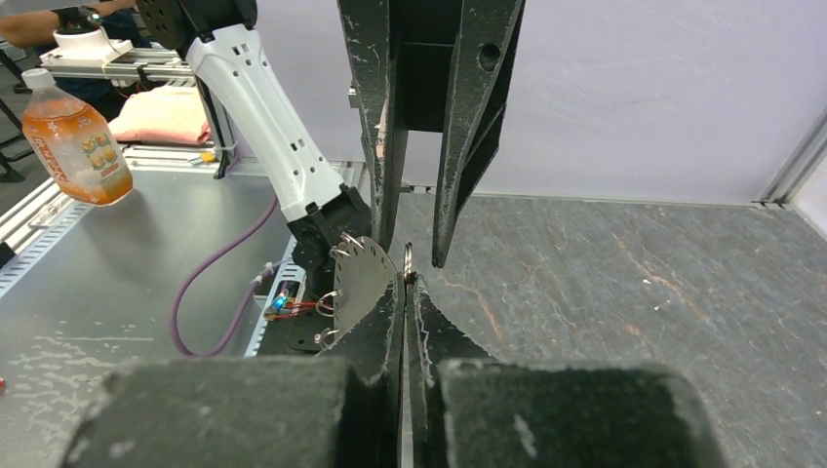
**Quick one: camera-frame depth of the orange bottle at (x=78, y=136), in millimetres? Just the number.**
594

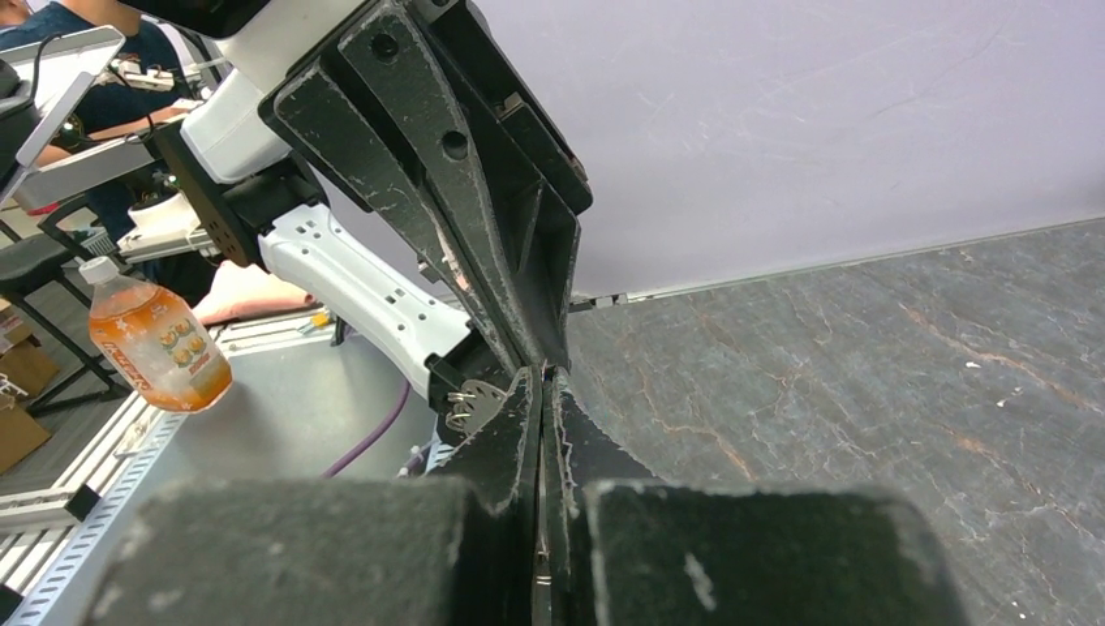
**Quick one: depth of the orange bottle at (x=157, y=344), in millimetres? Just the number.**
623

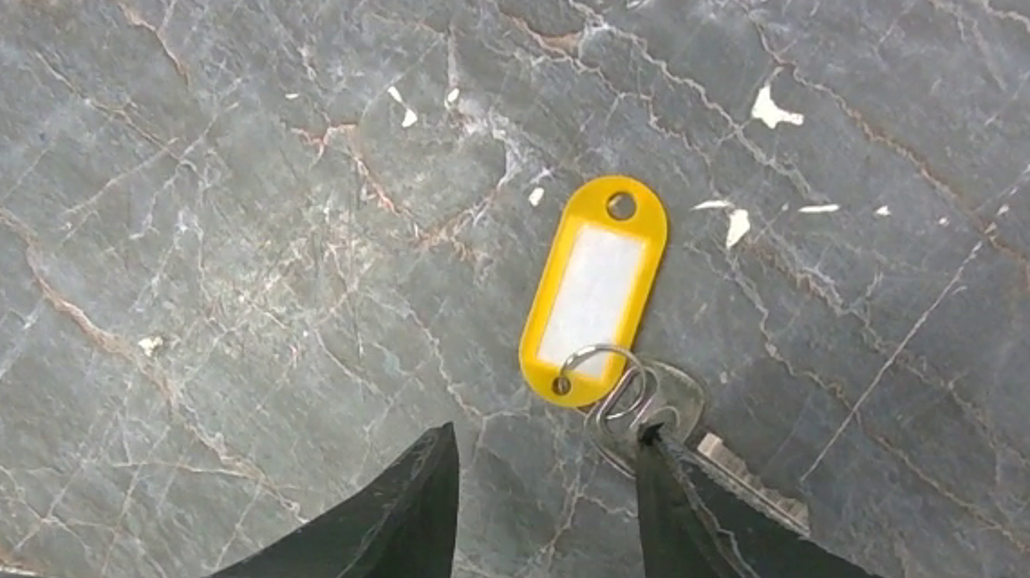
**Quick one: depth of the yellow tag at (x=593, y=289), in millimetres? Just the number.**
162

